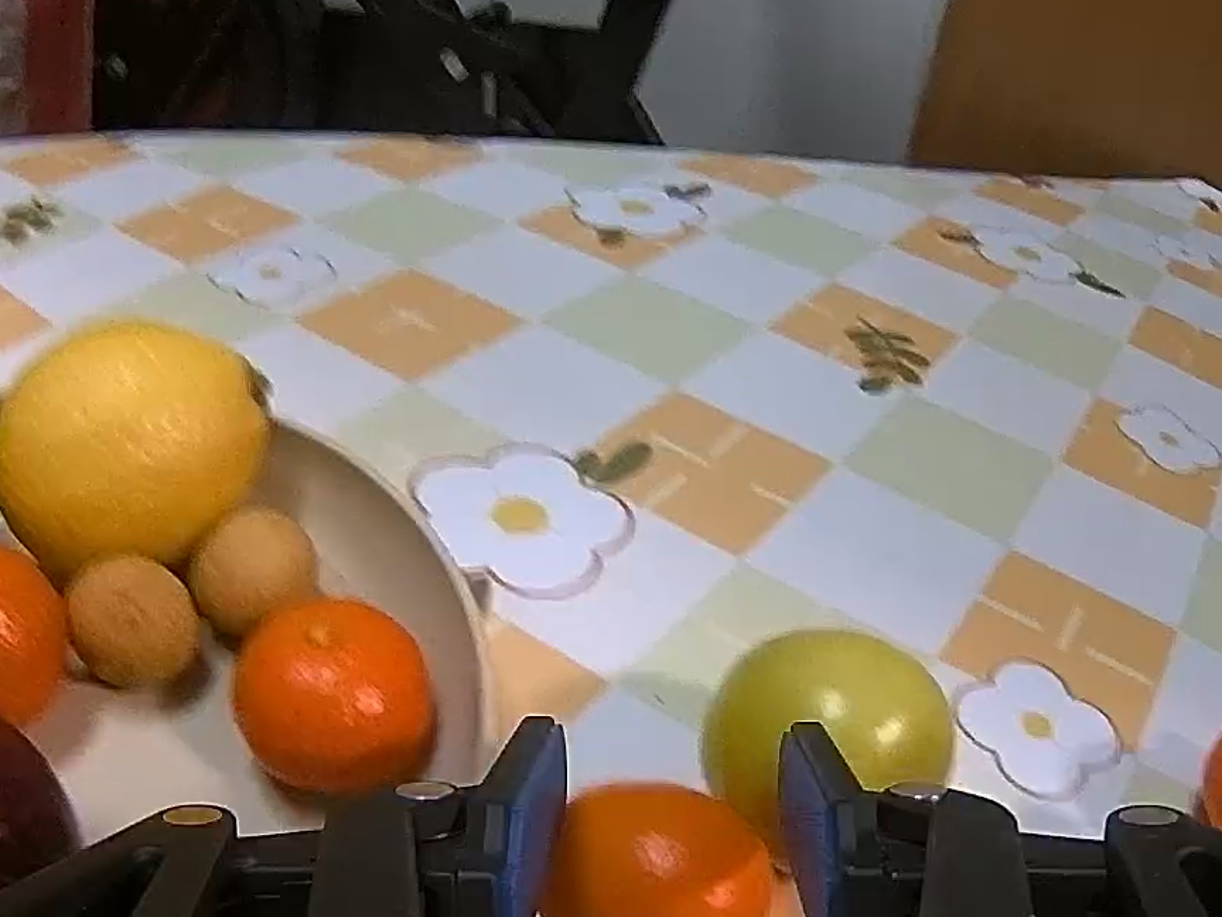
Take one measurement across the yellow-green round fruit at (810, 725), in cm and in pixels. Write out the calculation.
Actual span ≈ 4.5 cm
Edges: (703, 763), (935, 682)
Span in pixels = sqrt((935 - 703)^2 + (763 - 682)^2) = 246 px
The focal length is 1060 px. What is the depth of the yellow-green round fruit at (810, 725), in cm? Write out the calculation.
Distance from the camera = focal length * actual span / span in pixels = 1060 * 4.5 / 246 = 19.4 cm
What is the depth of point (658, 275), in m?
0.380
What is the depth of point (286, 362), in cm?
30.0
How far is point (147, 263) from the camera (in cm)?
33.6
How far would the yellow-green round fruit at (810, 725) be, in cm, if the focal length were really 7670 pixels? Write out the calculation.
Distance from the camera = focal length * actual span / span in pixels = 7670 * 4.5 / 246 = 140.3 cm
